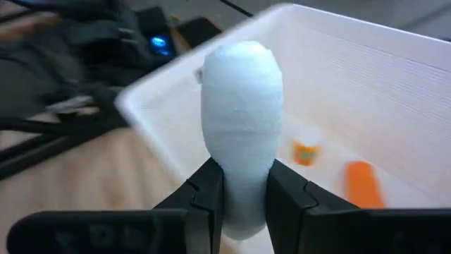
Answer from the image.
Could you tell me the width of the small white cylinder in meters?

about 0.028 m

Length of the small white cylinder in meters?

about 0.081 m

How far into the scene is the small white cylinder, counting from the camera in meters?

about 0.080 m

